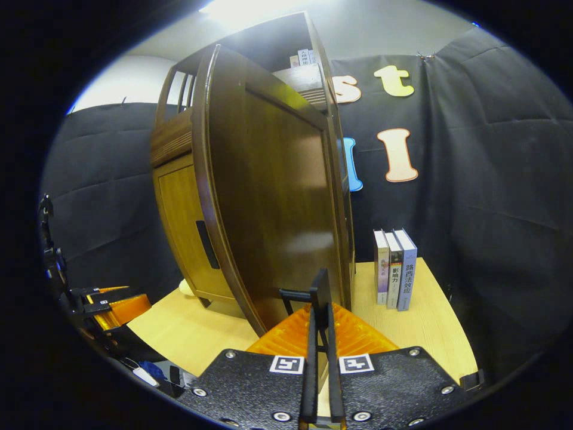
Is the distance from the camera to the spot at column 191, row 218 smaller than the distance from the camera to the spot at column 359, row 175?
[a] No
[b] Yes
b
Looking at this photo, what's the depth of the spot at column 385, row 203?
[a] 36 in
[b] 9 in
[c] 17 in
a
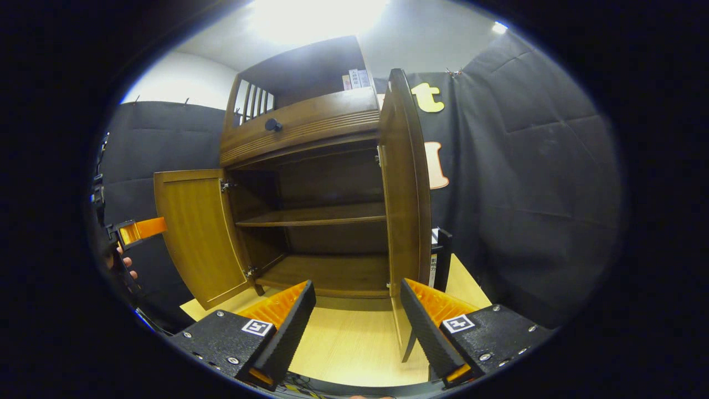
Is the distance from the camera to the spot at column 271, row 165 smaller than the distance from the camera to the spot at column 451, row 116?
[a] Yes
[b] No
a
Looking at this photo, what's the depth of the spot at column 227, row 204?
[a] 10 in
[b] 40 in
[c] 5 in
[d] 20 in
d
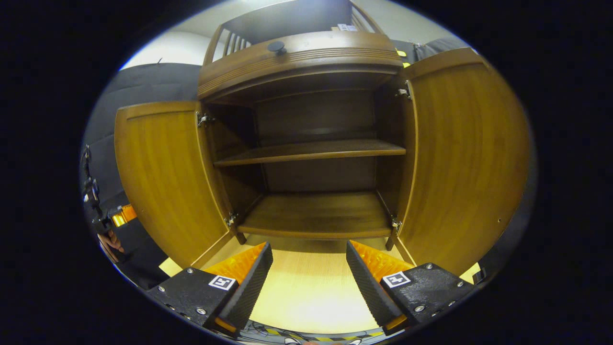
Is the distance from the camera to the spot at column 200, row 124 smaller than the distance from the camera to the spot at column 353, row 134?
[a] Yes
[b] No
a
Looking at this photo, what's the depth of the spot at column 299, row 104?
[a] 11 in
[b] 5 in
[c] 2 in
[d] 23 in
d
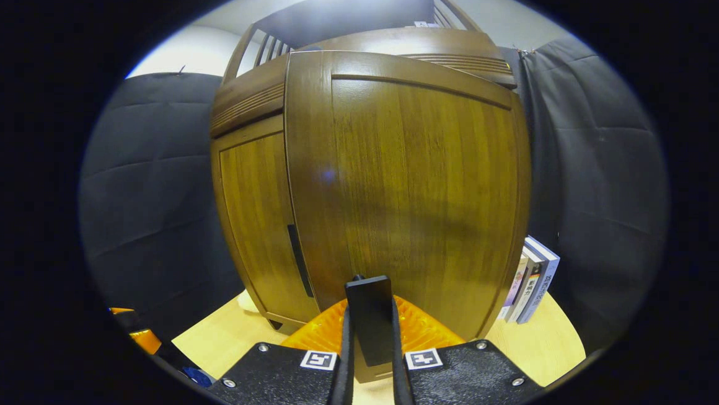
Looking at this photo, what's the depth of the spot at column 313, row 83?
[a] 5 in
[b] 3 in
a
